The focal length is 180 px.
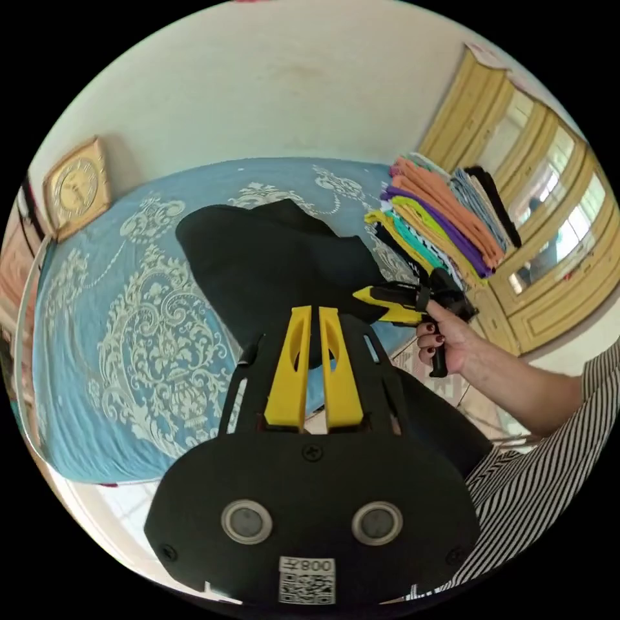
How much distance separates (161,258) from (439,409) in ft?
2.330

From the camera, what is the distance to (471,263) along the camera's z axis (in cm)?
36.4

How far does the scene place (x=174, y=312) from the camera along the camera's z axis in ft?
1.002

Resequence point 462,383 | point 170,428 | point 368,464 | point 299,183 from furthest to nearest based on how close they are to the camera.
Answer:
point 462,383, point 299,183, point 170,428, point 368,464

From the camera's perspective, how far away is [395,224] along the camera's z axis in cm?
50.8

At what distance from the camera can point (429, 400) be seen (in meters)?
0.288

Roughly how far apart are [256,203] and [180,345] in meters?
0.472

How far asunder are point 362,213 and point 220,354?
662 mm

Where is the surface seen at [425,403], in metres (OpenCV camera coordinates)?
(0.217, 0.169, 0.282)

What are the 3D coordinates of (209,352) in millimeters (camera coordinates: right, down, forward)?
(-186, 66, 293)

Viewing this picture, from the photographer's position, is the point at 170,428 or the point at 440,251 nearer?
the point at 170,428

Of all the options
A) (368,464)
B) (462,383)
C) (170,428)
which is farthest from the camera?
(462,383)

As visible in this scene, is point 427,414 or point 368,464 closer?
point 368,464

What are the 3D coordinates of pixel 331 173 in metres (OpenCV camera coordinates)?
(0.098, -0.710, 0.736)

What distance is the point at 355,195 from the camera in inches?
26.53

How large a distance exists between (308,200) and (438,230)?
0.441m

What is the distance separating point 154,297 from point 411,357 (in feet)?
4.214

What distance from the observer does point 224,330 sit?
0.316 m

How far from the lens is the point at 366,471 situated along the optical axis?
0.041m

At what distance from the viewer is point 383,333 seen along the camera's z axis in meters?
0.412

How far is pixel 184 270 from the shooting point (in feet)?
1.147

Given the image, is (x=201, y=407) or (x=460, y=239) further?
(x=460, y=239)

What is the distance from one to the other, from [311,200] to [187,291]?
0.510m
